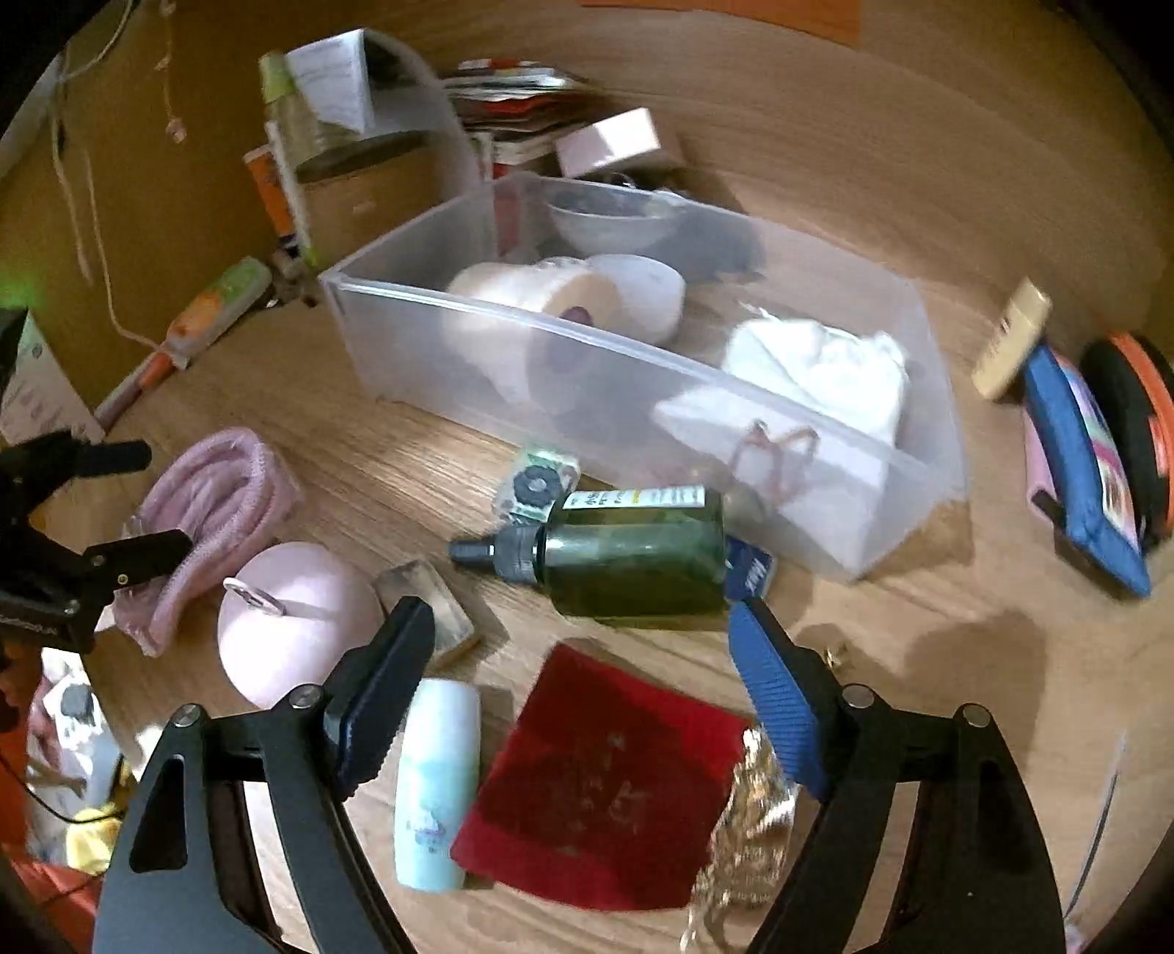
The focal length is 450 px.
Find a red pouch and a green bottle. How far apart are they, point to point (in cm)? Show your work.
Red pouch: pixel (601, 803), depth ≈ 10.8 cm
Green bottle: pixel (613, 555), depth ≈ 12.8 cm
Difference across the image ≈ 7.2 cm
Depth difference = 12.8 - 10.8 = 2.0 cm
Straight-line distance = √(difference across the image² + depth difference²) = √(7.2² + 2.0²) = 7.5 cm
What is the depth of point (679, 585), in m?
0.127
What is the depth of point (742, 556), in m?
0.161
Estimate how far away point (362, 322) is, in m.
0.172
